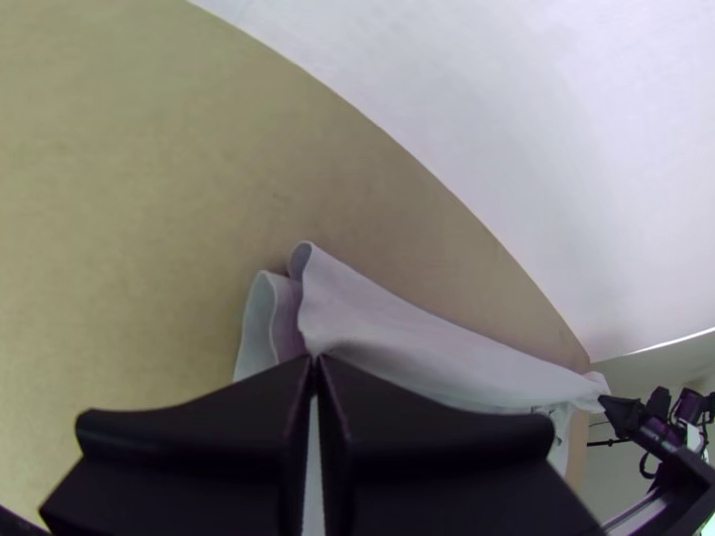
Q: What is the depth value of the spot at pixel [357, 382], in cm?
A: Around 7.2 centimeters
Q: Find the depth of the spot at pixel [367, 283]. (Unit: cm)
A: Around 23.8 centimeters
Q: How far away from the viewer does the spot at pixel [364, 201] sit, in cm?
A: Around 27.7 centimeters
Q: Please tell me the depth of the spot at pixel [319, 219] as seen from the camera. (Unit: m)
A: Around 0.240 meters
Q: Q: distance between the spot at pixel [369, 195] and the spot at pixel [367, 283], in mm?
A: Around 85 millimeters
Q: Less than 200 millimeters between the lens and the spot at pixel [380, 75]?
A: No
